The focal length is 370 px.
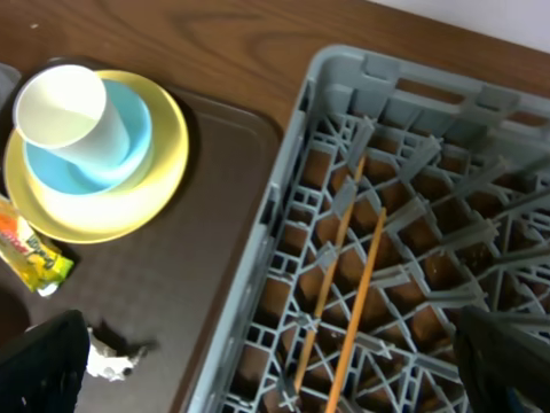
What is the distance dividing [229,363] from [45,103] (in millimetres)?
261

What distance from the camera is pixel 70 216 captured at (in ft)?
1.19

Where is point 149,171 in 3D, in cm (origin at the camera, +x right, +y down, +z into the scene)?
(-12.7, -3.5, 37.2)

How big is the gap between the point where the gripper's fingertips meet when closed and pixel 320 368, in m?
0.25

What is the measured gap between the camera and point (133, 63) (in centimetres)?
41.9

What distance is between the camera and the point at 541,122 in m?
0.33

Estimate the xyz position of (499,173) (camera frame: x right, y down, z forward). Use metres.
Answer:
(0.191, -0.028, 0.320)

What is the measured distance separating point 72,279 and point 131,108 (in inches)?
6.81

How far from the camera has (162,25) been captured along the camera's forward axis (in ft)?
1.42

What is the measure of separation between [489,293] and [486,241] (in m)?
0.05

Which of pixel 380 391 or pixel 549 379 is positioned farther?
pixel 380 391

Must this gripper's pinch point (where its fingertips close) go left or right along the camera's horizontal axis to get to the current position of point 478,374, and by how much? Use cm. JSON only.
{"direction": "right", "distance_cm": 5.0}

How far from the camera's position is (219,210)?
14.53 inches

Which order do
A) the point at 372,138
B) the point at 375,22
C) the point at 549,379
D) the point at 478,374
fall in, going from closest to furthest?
1. the point at 549,379
2. the point at 478,374
3. the point at 372,138
4. the point at 375,22

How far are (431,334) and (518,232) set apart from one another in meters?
0.13

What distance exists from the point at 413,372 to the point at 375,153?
20.1cm

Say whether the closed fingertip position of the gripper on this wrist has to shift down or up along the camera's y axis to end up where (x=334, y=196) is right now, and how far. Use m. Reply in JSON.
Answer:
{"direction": "up", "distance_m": 0.044}

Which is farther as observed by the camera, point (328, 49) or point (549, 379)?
point (328, 49)

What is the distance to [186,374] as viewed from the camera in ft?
1.08

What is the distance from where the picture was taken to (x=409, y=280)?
1.129 ft

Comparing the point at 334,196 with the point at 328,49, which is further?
the point at 334,196

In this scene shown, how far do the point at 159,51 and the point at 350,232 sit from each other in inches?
11.68

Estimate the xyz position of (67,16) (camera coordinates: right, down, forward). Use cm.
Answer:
(-25.1, -22.9, 43.7)

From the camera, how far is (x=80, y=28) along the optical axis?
432 mm

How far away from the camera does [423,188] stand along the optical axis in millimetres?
369

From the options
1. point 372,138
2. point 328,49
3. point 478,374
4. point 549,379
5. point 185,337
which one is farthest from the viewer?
point 372,138

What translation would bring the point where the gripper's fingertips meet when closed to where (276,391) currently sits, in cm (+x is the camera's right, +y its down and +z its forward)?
(0.5, 12.3, 22.1)
